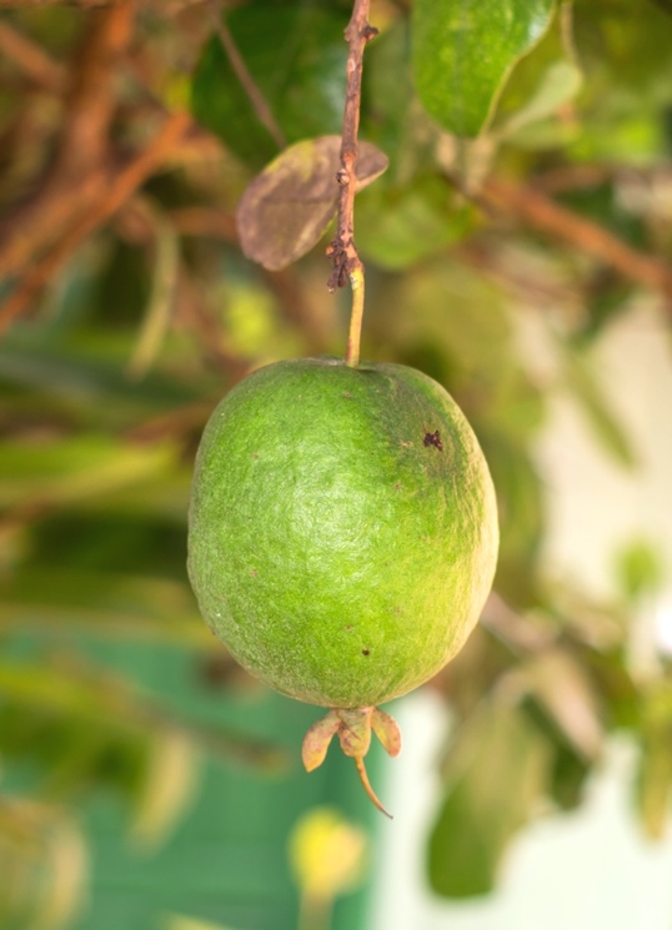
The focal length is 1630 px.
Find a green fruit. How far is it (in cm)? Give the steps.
Position in the image: (342, 531)
Opposite edges: (327, 358), (357, 752)
Size in the image = √((357 − 327)² + (752 − 358)²) = 395 px
Actual size ≈ 6.2 cm
Depth = focal length × actual size / size in the image = 1630 × 6.2 / 395 = 25.6 cm
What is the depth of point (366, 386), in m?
0.263
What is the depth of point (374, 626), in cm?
25.0
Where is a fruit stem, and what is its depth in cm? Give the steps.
Position in the image: (355, 317)
Opposite edges: (352, 367), (360, 265)
Size in the image = √((360 − 352)² + (367 − 265)²) = 102 px
Actual size ≈ 1.6 cm
Depth = focal length × actual size / size in the image = 1630 × 1.6 / 102 = 25.6 cm
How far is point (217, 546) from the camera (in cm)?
25.7
